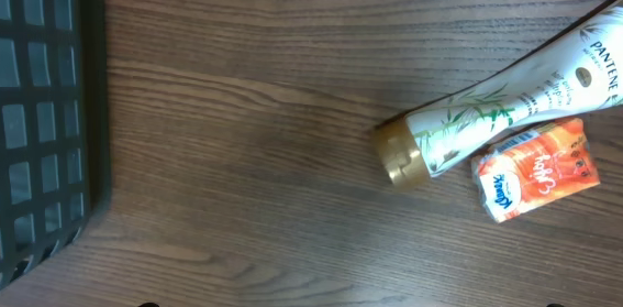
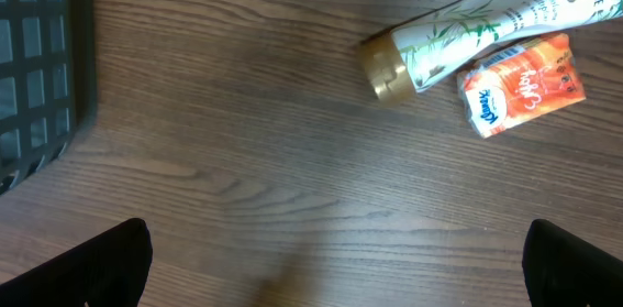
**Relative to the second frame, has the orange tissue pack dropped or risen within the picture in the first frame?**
dropped

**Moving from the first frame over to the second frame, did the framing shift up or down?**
down

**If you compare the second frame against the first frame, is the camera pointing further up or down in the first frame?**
up

